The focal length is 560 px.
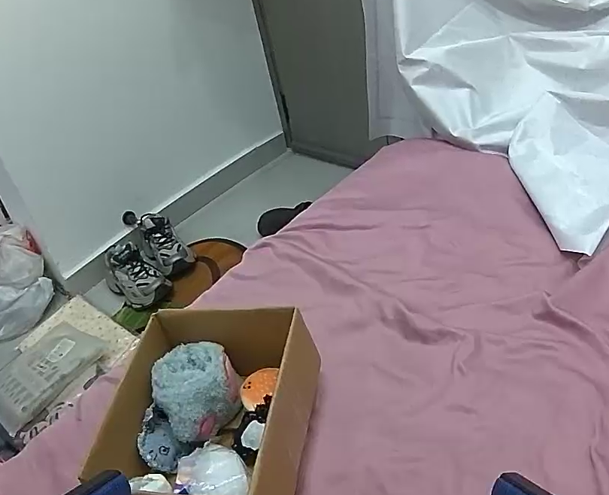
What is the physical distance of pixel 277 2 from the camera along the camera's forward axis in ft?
5.353

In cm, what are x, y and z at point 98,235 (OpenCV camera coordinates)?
(-59.5, -4.7, 155.7)

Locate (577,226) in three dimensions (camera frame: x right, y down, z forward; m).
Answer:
(0.323, -0.035, 0.615)

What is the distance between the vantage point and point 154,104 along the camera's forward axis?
1563 mm

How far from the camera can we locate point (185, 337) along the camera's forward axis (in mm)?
543

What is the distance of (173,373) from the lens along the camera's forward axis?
49.2 centimetres

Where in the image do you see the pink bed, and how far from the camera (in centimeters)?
(519, 387), 47.3 centimeters

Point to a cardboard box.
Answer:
(303,372)

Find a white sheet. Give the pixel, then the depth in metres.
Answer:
(534, 71), 0.856 metres

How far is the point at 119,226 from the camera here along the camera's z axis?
1.599m

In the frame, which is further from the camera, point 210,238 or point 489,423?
point 210,238

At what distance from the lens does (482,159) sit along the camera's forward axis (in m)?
0.789

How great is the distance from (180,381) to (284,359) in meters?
0.106

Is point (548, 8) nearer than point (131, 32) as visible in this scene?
Yes

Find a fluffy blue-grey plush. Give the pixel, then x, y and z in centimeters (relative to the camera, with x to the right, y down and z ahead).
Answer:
(192, 390), at (-9.8, 12.4, 47.5)

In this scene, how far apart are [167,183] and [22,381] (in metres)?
0.746

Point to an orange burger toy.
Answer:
[260,384]

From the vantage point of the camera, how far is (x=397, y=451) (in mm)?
450

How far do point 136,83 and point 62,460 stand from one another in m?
1.220

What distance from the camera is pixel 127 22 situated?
141.5 cm

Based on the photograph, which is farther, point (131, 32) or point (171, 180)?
point (171, 180)

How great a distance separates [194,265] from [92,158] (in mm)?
420
